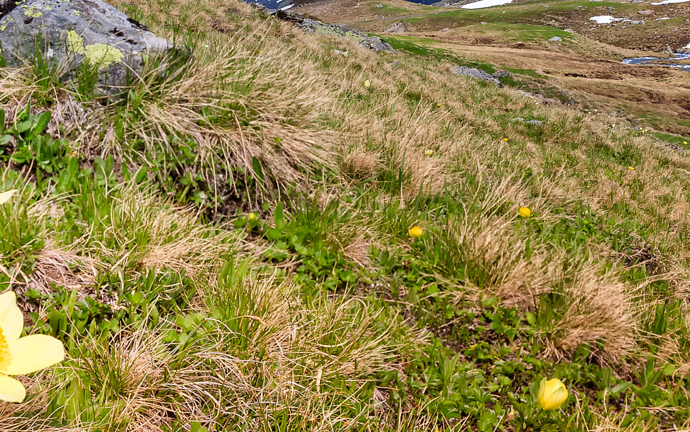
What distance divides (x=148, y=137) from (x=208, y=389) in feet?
7.66

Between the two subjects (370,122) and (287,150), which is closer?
(287,150)

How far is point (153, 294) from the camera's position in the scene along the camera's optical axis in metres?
2.86

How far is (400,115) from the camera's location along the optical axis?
8.03 m

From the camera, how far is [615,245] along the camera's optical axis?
17.6 ft

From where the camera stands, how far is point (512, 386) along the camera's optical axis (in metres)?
3.04

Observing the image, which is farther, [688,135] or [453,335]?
[688,135]

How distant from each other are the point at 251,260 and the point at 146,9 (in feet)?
36.2

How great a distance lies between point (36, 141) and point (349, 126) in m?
3.07

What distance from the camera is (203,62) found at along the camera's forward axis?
5.04 meters

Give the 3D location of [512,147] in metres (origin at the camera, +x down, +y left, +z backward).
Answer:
(-1.17, -2.78, -9.07)

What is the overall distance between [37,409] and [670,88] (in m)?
40.1

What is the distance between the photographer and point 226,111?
4.60 metres

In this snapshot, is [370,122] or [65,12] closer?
[65,12]

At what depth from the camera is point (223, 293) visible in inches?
111

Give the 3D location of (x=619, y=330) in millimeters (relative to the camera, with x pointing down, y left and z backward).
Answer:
(678, -1665, -3418)

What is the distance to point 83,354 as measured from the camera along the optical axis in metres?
2.37

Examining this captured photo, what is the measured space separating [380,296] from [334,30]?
22.8 metres

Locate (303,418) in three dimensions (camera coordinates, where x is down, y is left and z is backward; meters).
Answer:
(0.82, 0.17, -2.36)

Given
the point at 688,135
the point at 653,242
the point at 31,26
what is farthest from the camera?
the point at 688,135

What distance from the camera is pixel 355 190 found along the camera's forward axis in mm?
4701

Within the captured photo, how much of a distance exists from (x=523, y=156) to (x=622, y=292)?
15.9 feet

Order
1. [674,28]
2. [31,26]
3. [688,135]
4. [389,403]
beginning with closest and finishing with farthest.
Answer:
[389,403]
[31,26]
[688,135]
[674,28]
